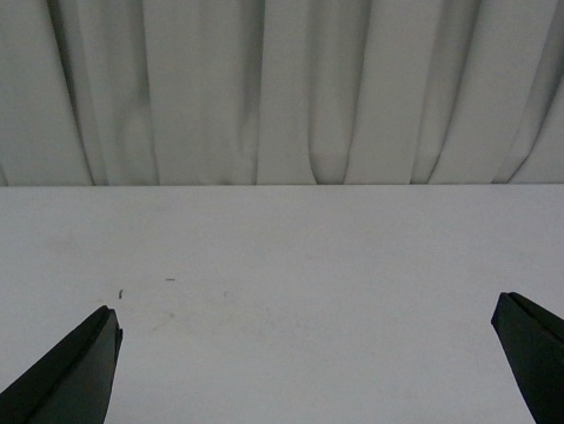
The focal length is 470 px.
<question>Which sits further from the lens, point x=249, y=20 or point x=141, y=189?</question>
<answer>Point x=141, y=189.</answer>
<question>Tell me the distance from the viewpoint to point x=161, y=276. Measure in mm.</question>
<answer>507 mm.</answer>
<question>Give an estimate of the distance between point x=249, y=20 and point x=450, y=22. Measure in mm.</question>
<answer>234 mm.</answer>
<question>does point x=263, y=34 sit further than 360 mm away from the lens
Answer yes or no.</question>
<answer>Yes.</answer>
